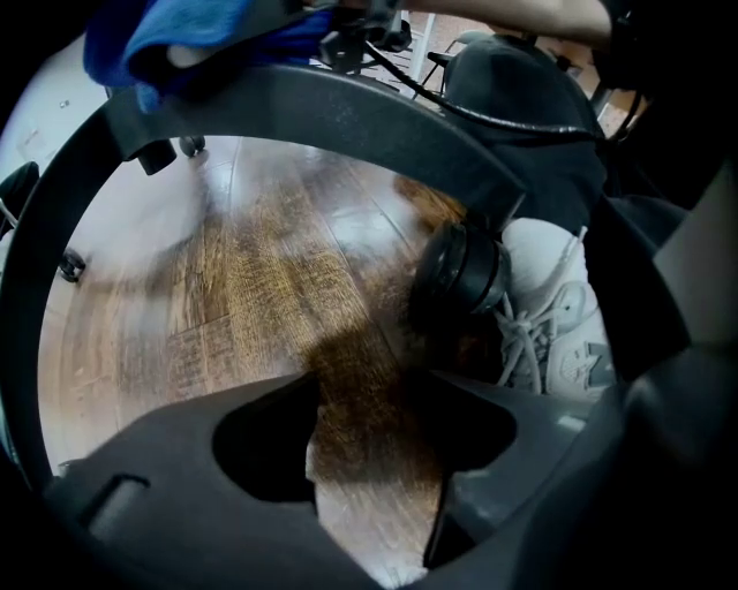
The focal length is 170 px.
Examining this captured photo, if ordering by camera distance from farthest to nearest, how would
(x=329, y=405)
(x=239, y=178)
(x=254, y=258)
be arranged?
(x=239, y=178)
(x=254, y=258)
(x=329, y=405)

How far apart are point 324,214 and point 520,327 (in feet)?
0.62

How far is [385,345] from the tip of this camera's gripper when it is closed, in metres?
0.02

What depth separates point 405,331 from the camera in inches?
4.88

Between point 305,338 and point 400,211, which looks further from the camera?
point 400,211

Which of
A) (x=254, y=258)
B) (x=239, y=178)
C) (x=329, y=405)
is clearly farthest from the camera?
(x=239, y=178)

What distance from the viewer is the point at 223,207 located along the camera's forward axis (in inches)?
6.07

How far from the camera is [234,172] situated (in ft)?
0.61

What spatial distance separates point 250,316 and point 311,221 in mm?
104

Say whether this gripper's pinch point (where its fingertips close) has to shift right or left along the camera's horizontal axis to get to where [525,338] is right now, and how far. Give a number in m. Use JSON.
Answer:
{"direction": "right", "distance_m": 0.089}

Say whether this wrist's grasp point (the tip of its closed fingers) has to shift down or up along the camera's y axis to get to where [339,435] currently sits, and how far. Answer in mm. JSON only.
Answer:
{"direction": "down", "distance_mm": 34}

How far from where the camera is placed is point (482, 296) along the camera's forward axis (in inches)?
3.62

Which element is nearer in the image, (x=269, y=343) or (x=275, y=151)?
(x=269, y=343)

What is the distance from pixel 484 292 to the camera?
90mm

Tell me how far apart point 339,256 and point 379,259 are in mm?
35

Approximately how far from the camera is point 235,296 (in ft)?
0.38

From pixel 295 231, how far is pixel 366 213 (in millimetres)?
75

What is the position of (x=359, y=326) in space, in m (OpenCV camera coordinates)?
(-0.006, 0.026, 0.121)

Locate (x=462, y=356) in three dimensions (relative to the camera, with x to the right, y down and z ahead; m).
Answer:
(0.074, 0.051, 0.120)

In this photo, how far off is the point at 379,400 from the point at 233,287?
13.7cm

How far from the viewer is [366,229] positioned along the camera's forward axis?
0.17 m

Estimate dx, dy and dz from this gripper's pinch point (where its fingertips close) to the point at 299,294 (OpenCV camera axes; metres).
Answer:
(-0.059, -0.050, 0.015)

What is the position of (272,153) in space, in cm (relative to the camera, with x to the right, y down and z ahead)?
(-15.2, -22.0, 21.5)

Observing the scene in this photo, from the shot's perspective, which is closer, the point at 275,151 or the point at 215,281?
the point at 215,281

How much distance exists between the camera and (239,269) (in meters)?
0.13

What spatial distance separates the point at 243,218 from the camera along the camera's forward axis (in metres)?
0.15

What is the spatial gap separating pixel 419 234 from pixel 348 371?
14.8 centimetres
